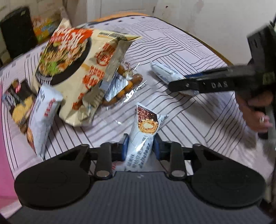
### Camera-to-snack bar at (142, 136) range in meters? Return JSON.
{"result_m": 0.130}

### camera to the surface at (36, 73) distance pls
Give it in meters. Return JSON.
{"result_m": 0.158}

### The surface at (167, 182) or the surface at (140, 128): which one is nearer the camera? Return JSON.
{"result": "surface at (167, 182)"}

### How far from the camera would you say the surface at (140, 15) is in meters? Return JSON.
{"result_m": 0.475}

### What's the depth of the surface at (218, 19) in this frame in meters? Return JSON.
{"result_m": 0.955}

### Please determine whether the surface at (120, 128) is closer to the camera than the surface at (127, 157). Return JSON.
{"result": false}

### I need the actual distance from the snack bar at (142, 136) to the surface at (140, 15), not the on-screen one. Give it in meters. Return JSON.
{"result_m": 0.562}

